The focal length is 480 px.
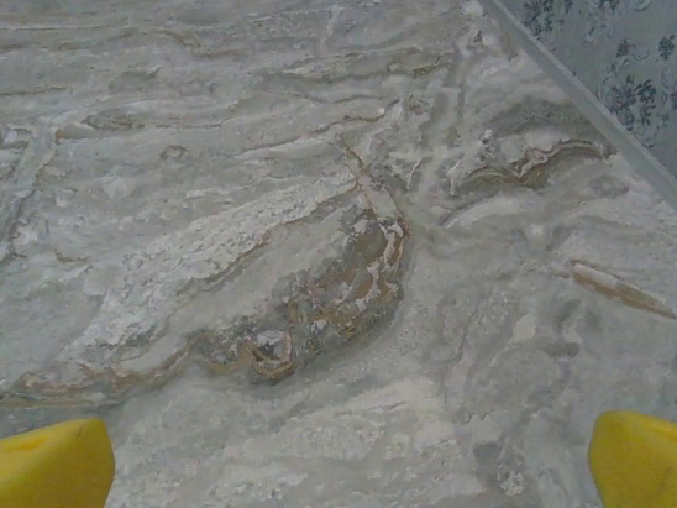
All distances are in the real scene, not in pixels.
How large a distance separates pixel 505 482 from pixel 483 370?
4.3cm

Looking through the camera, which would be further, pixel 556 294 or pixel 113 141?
pixel 113 141

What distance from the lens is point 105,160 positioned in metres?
0.273

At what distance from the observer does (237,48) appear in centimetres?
32.1

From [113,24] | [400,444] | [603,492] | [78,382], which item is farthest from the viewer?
[113,24]

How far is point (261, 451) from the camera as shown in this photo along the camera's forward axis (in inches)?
7.32

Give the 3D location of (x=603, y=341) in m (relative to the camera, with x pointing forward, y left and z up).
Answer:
(0.201, -0.113, -0.037)

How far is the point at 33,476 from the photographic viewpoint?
74 millimetres

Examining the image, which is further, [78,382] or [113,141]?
[113,141]

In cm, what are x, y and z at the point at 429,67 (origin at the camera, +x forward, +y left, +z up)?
(30.2, -5.7, 11.7)

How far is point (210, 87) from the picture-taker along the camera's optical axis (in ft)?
0.990

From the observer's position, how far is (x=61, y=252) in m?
0.241

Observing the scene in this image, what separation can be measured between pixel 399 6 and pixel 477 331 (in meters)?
0.247

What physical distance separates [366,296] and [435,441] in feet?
0.225

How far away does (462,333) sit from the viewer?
0.679 feet

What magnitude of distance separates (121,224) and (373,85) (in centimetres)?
16.6

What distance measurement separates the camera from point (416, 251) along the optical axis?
0.757ft

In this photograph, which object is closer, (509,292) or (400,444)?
(400,444)

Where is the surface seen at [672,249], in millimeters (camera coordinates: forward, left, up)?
(223, -158, 2)

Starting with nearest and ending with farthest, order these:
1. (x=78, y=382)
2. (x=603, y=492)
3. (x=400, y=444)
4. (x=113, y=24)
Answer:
(x=603, y=492)
(x=400, y=444)
(x=78, y=382)
(x=113, y=24)

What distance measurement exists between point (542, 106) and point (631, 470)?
9.53 inches

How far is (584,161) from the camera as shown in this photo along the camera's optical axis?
254mm

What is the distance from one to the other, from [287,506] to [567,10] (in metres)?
0.371
